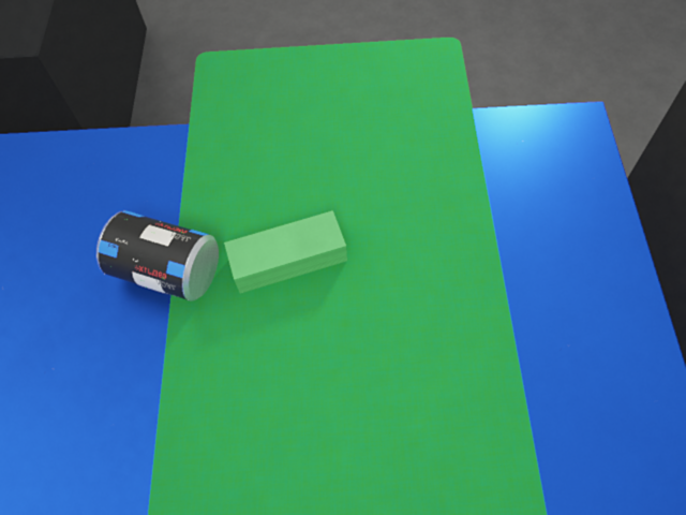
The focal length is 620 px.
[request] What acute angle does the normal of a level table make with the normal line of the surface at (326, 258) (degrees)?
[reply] 89
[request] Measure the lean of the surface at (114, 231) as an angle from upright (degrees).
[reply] 85
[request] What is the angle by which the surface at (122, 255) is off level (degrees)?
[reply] 40
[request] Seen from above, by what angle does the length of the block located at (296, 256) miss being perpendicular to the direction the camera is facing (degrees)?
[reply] 18
